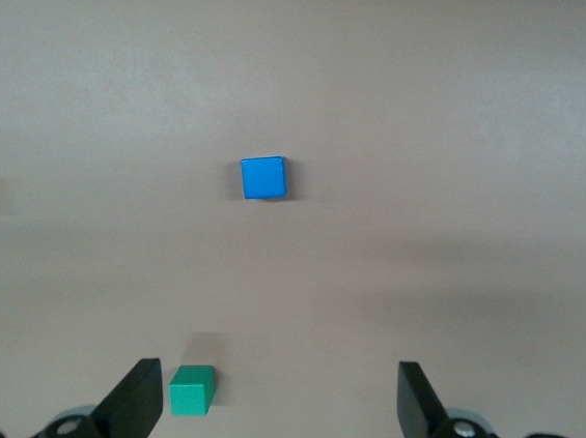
Find the distance between the spot at pixel (254, 396) and the camera. Measure in inches. Tell me briefly.
Roughly 23.6 in from the viewpoint.
Locate the table with one point.
(283, 410)
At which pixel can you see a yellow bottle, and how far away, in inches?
This image doesn't seem to have a yellow bottle in it.
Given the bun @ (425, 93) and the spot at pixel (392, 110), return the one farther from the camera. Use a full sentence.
I'd need a view that shows the bun, and this one doesn't.
